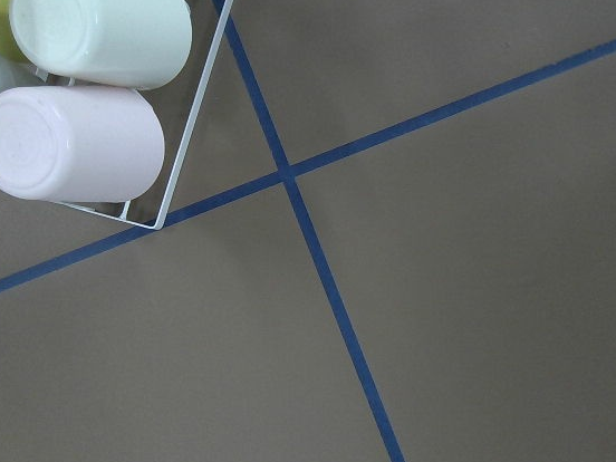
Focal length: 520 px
Give the depth of the point at (230, 154) relative to the camera. A rough figure will do. Spell it out. -> Forty-two centimetres.
What's the camera depth reading for the point at (232, 371)? A rough figure will do. Spell it out. -> Forty-one centimetres.
How far is the point at (339, 193) from me, looking through this camera? A rough figure will do. Spell it out. -> Forty-two centimetres.
Where along the depth axis is the point at (344, 372), counting from the camera? A rough figure will do. Spell it out. -> Forty-one centimetres.
Give the depth of the point at (540, 358) relative to the camera. A rough figure will do. Spell it out. -> Forty centimetres.
Depth to the point at (67, 272), please. A rough figure will do. Spell it out. -> Forty-two centimetres.
Has the point at (487, 313) got more than 85 centimetres of space between it and the camera? (yes/no) -> No.
